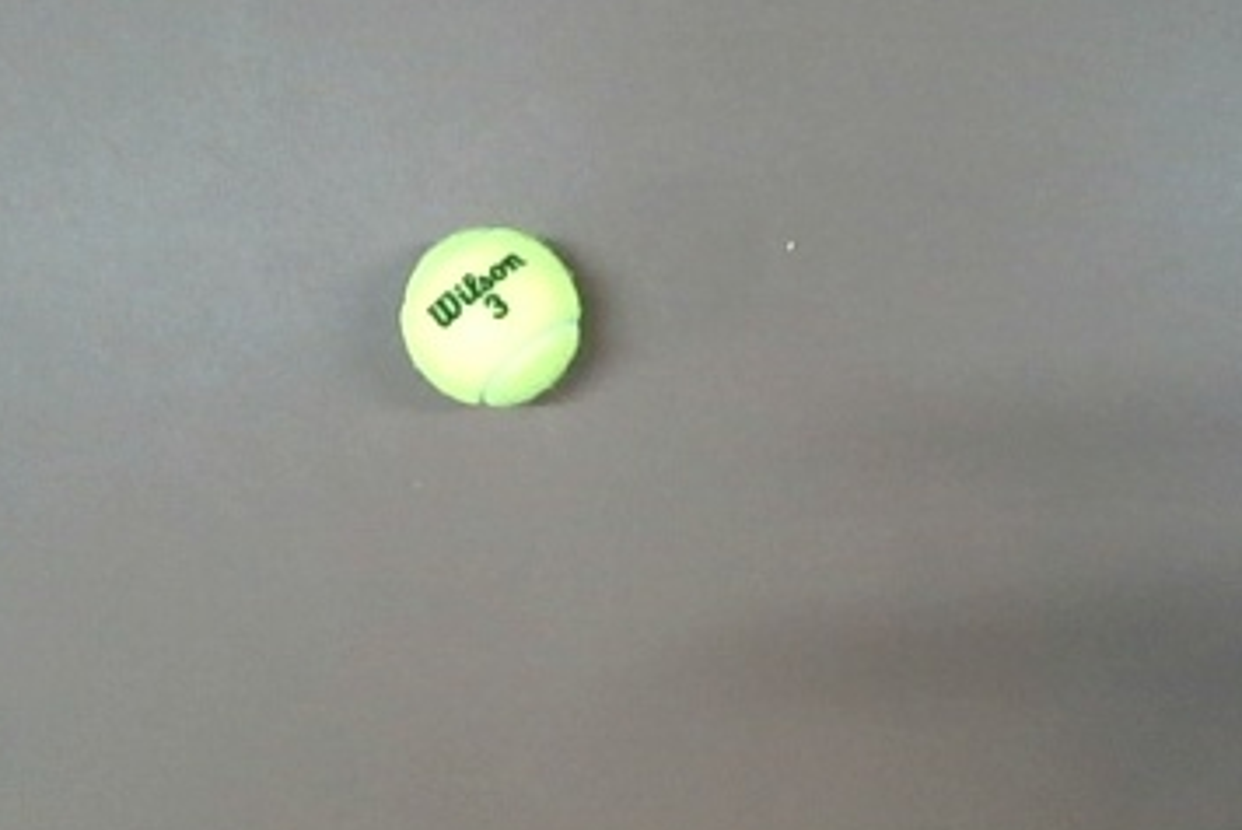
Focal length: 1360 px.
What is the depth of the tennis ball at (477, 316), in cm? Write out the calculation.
True size ≈ 6.7 cm
Edge pixels: (400, 316), (579, 316)
Size in pixels = 579 - 400 = 179 px
Distance = focal length * true size / size in pixels = 1360 * 6.7 / 179 = 50.9 cm
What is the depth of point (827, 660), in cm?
58.5
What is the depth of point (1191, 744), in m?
0.59
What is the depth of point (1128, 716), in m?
0.59
